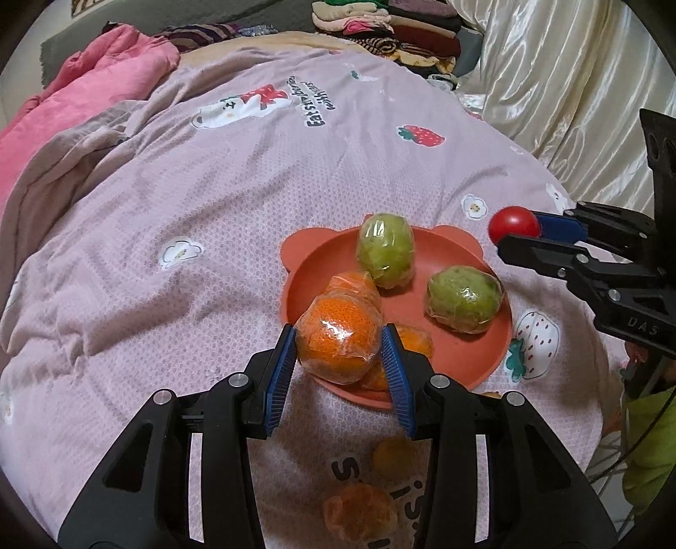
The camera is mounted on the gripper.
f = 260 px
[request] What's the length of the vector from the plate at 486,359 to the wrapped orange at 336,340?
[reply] Roughly 10.9 cm.
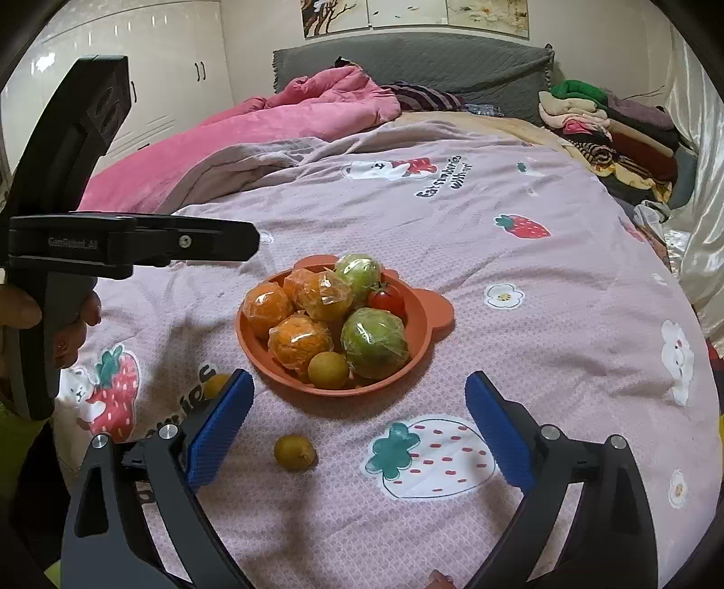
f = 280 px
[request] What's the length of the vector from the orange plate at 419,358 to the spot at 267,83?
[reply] Roughly 278.0 cm.
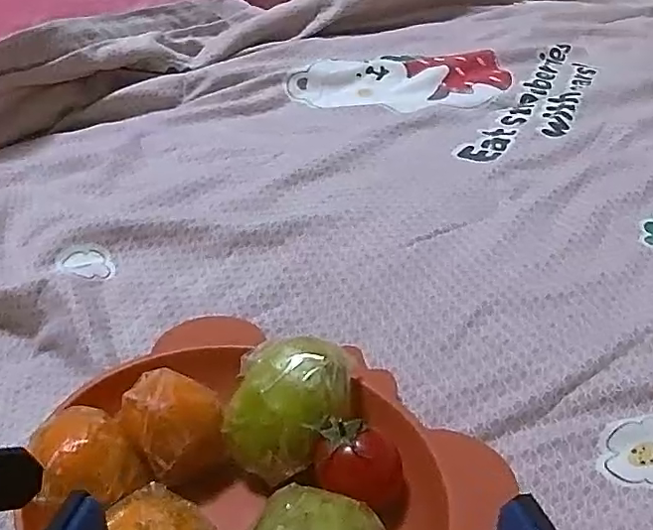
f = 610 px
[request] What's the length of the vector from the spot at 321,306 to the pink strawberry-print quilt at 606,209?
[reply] Roughly 16.3 cm.
